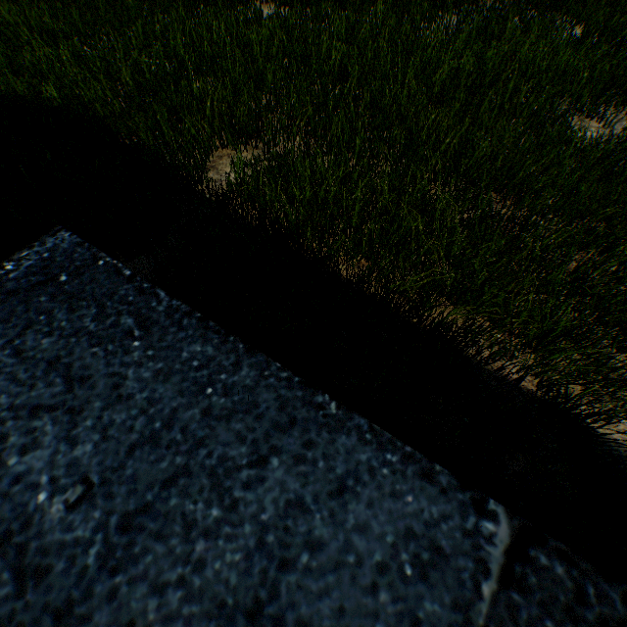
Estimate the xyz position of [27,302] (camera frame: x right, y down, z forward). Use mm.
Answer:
(-2336, -92, 2564)

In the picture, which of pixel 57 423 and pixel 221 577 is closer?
pixel 221 577

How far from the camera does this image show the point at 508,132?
4.72m

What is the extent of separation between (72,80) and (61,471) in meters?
6.94

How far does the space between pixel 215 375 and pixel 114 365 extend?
0.75 m

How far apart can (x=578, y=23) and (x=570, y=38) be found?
2565 mm

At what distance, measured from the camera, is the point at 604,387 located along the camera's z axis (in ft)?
9.21

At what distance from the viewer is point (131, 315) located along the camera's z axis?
250cm

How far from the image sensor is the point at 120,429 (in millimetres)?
2029

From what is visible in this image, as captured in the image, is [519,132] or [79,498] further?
[519,132]

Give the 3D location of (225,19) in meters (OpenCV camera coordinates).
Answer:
(-1.96, -6.59, 7.02)

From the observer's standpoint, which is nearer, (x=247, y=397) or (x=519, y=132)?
(x=247, y=397)

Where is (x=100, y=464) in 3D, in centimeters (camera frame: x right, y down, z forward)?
(-130, 93, 192)

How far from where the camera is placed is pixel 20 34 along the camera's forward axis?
21.8 ft

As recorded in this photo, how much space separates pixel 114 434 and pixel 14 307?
1505 mm

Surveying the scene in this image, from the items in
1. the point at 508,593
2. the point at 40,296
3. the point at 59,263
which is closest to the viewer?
the point at 508,593

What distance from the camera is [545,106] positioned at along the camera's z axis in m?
5.12

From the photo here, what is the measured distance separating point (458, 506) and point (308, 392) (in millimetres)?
1103

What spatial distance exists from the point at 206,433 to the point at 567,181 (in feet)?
16.6

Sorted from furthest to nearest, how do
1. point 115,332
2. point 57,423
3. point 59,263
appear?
1. point 59,263
2. point 115,332
3. point 57,423

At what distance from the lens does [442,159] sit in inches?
165

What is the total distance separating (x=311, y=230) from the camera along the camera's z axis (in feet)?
12.0

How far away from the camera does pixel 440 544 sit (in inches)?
67.4
